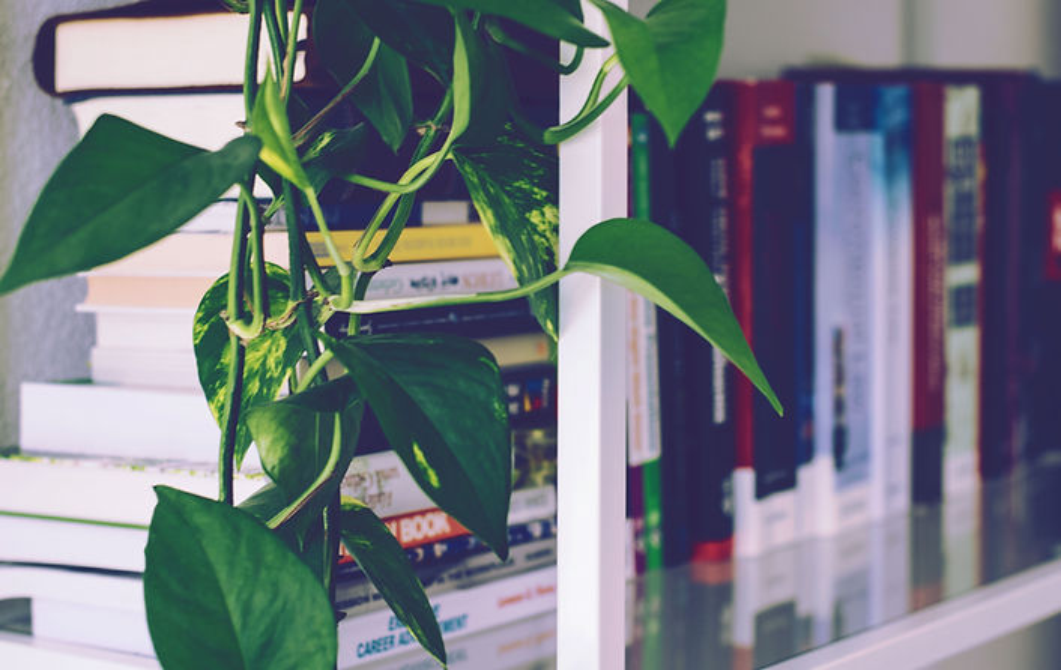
depth of the dark red book located at [762, 307]
(in millimetres) Answer in JSON. -> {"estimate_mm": 978}
So how far is the thick textbook located at [707, 358] from the green leaf located at [441, 421], in millimetres? Answer in JSON. -> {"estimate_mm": 352}
Is the green leaf located at [441, 421] at a shallower depth than the maroon book spine located at [929, 292]? Answer in JSON. -> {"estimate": true}
What depth would a depth sensor at the camera report for the white book located at [842, 323], in millimetres? Answer in JSON. -> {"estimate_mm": 1023}
Could you figure out which of the spot at pixel [392, 567] and the thick textbook located at [707, 358] is farther away? Answer in JSON. -> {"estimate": "thick textbook located at [707, 358]"}
How far away does the spot at pixel [9, 128] sit from the point where this was shot, in millimetres? Answer in JSON. -> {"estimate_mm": 848}
Compared with the spot at pixel [229, 30], is the spot at pixel [1037, 257] farther from the camera? Answer in JSON. -> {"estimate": true}
